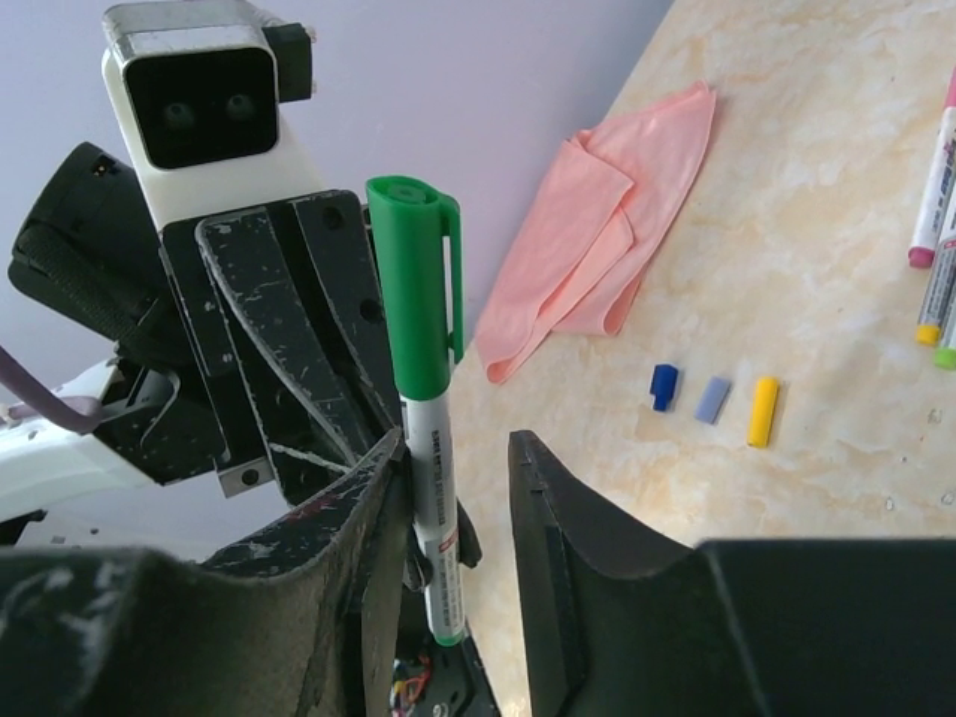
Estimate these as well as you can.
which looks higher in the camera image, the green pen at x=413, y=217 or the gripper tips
The green pen at x=413, y=217 is higher in the camera image.
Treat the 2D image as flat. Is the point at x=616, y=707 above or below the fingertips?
In the 2D image, the point at x=616, y=707 is below the fingertips.
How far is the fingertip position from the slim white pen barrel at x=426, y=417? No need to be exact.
The gap is 3 cm.
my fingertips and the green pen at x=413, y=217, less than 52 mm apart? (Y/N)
N
